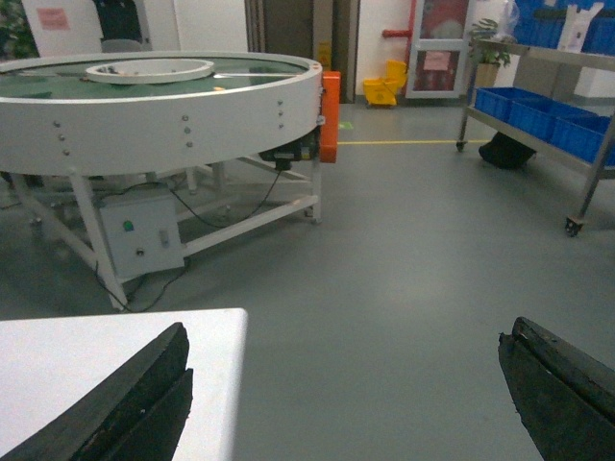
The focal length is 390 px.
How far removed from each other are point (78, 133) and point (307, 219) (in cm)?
130.2

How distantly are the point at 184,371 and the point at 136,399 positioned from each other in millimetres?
26

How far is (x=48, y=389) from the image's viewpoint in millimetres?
383

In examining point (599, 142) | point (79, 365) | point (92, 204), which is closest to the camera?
point (79, 365)

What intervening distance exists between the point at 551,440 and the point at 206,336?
0.397m

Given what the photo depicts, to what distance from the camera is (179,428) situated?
102 mm

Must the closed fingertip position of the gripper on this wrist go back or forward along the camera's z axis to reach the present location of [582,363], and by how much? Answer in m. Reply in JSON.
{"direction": "back", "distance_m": 0.021}

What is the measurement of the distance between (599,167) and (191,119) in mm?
1956

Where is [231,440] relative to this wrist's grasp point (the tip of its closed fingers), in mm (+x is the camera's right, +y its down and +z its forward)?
(-85, 156, 247)

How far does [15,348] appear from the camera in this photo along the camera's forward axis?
0.429 meters

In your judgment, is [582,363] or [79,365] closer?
[582,363]

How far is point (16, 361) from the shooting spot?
0.413m

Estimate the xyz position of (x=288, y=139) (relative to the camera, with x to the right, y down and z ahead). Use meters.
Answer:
(-0.112, -0.410, 1.582)

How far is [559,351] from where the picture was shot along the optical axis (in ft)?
0.273

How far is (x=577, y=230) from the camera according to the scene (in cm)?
213.5

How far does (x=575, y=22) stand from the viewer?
2.180 meters

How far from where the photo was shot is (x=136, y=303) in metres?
1.641

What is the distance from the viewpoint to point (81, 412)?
0.069 metres

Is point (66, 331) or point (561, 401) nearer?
point (561, 401)

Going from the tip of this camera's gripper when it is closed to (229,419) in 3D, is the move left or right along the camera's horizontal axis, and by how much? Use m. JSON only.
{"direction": "left", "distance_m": 0.088}

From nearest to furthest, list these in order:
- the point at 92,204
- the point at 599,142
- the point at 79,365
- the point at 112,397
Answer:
1. the point at 112,397
2. the point at 79,365
3. the point at 92,204
4. the point at 599,142

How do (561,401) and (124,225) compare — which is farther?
(124,225)

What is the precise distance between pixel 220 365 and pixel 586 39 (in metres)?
2.803

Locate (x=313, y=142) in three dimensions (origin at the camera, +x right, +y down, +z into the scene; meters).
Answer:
(-0.013, -0.466, 1.851)

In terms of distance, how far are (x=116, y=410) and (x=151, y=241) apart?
5.014ft

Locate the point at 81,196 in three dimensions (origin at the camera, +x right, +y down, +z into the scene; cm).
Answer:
(-78.9, -14.9, 130.3)

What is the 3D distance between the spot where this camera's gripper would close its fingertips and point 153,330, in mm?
404
